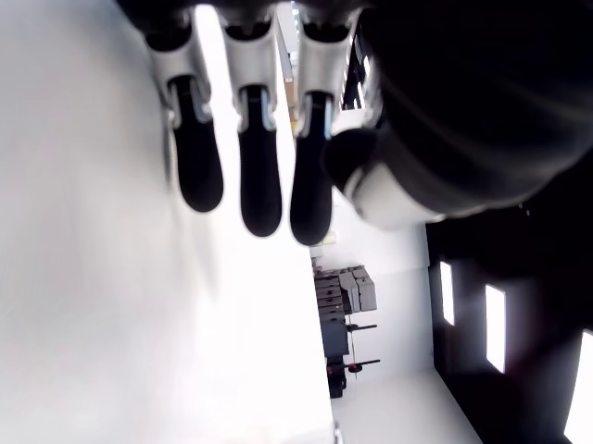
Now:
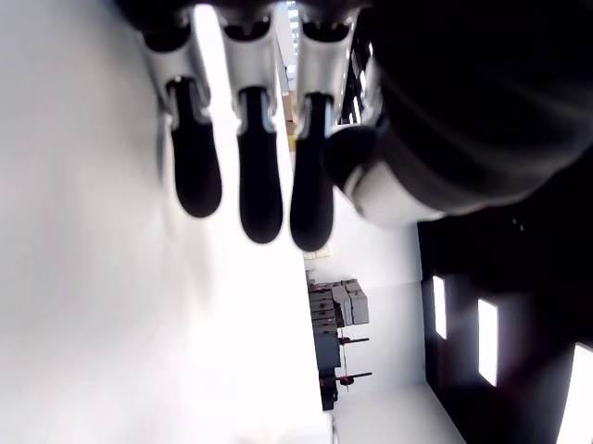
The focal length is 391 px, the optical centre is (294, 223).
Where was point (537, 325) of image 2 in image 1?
[545, 311]
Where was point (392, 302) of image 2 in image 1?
[399, 289]
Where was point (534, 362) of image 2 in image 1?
[541, 348]
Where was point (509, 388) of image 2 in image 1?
[516, 374]
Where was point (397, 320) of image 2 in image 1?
[404, 306]
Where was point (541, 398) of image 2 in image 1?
[549, 385]
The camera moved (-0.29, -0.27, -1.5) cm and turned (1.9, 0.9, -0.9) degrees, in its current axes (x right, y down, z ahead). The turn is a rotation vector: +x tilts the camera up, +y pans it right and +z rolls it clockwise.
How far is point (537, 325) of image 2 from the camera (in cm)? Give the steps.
Match in image 1: (545, 311)
Lens distortion: too large to triangulate
Depth ~ 218.3 cm
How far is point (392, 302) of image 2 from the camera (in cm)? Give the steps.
Match in image 1: (399, 289)
Lens distortion: small
Corrected for the turn = (399, 289) rotated by (-1.9, -0.9, 0.9) degrees = (392, 304)
Shift in y = 304 - 302 = 2 px, too small to triangulate
Depth ~ 380.5 cm
